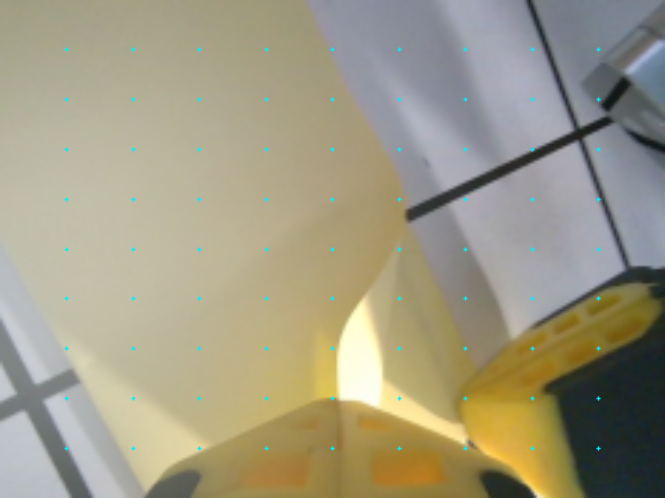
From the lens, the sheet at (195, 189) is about 0.116 m away.
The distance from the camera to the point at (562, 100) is 0.177 m.
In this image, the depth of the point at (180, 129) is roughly 0.116 m.
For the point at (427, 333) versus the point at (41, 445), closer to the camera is the point at (41, 445).
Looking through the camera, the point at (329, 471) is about 0.063 m away.
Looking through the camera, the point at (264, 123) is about 0.126 m away.
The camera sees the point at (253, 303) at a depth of 0.119 m.
